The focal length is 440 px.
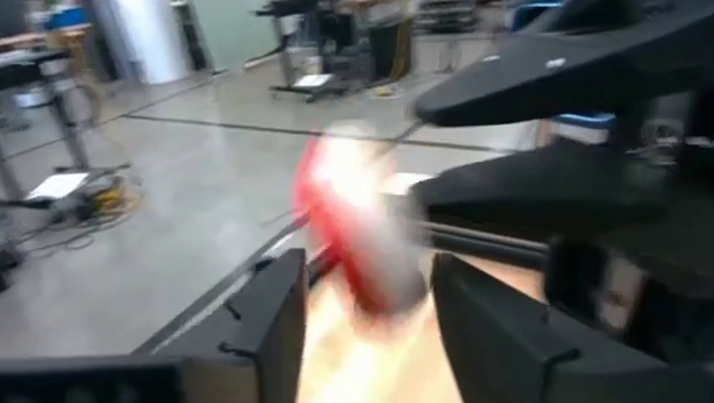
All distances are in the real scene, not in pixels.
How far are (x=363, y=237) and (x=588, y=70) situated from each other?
69 mm

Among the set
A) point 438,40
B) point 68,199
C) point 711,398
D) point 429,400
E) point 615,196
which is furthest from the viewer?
point 438,40

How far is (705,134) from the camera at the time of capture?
119 millimetres

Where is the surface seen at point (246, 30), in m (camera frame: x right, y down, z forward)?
(-1.063, -1.640, 4.149)

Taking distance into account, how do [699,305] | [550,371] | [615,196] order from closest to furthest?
[550,371], [615,196], [699,305]

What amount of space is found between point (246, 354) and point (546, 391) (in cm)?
4.4

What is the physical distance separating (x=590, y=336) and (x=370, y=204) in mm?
56

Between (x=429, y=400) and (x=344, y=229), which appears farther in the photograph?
(x=429, y=400)

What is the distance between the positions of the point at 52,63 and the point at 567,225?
9.052 feet

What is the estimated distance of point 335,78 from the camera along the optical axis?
156.01 inches

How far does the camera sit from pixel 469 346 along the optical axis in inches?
3.48

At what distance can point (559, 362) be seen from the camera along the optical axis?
0.064 meters

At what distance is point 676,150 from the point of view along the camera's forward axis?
121mm

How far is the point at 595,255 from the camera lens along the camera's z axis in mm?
136

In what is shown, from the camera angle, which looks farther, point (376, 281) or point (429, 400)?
point (429, 400)

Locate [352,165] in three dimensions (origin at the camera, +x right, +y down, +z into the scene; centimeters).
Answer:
(-0.1, -0.9, 11.2)

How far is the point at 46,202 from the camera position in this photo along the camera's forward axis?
2.643 metres

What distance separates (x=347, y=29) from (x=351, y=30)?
0.138 feet

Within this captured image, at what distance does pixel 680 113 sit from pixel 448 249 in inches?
19.50

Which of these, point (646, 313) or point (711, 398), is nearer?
point (711, 398)

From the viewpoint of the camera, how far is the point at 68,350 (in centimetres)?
165.4

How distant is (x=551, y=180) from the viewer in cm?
11.1

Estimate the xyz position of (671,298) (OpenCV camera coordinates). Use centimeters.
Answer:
(8.8, 2.7, 12.8)
